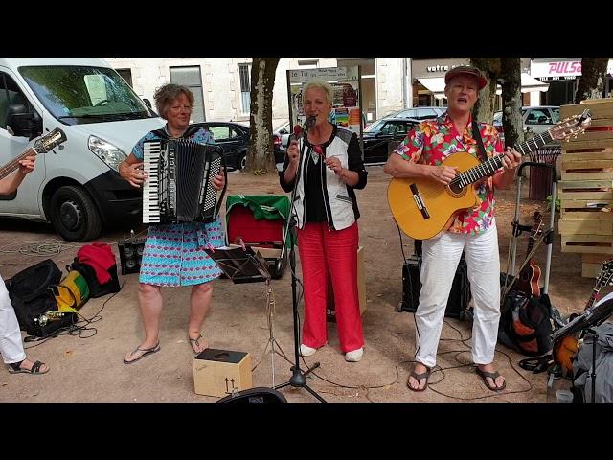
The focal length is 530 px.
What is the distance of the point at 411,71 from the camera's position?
80.0 ft

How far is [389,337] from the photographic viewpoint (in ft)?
13.5

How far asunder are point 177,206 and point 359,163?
1.25 metres

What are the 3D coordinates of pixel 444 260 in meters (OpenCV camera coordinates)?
(0.84, 0.18, 3.22)

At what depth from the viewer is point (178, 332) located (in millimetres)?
4371

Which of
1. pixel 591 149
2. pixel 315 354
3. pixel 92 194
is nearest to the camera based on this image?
pixel 315 354

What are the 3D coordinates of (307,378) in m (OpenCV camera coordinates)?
(0.01, 0.99, 3.55)

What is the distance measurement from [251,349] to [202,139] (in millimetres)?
1599

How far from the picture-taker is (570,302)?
4.49 meters

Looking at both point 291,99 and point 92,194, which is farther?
point 291,99

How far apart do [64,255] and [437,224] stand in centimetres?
503

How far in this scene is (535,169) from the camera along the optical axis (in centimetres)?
867

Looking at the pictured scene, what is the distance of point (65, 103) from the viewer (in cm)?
704

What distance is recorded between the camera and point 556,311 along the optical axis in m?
3.98

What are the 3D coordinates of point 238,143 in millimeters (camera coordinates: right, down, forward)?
(-1799, -2309, 14164)

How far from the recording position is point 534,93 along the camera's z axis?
2603 centimetres

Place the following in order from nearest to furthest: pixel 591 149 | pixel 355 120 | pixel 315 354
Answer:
pixel 315 354 → pixel 591 149 → pixel 355 120

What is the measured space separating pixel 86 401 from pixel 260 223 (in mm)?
2674

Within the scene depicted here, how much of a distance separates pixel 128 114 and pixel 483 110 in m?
5.91

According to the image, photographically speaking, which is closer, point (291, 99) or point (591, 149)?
point (591, 149)

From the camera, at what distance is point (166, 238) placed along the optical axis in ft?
12.2

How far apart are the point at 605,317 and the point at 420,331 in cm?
107

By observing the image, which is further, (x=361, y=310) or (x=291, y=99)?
(x=291, y=99)
